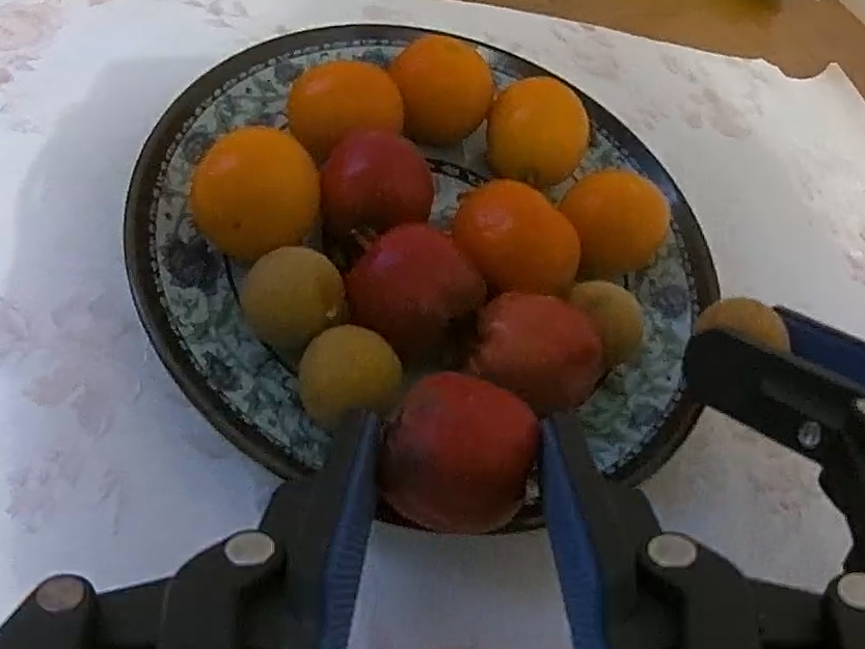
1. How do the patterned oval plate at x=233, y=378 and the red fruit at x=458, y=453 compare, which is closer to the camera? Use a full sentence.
The patterned oval plate at x=233, y=378 and the red fruit at x=458, y=453 differ in depth, and the closer of them is the red fruit.
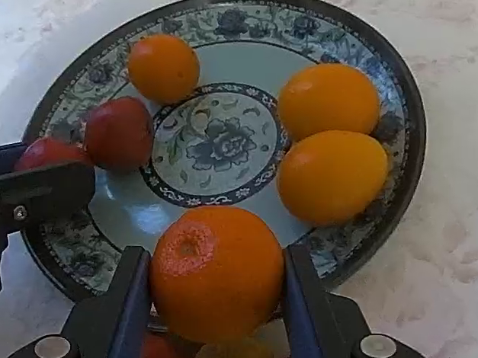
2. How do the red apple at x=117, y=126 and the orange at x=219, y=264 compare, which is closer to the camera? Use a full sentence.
The red apple at x=117, y=126 and the orange at x=219, y=264 differ in depth, and the closer of them is the orange.
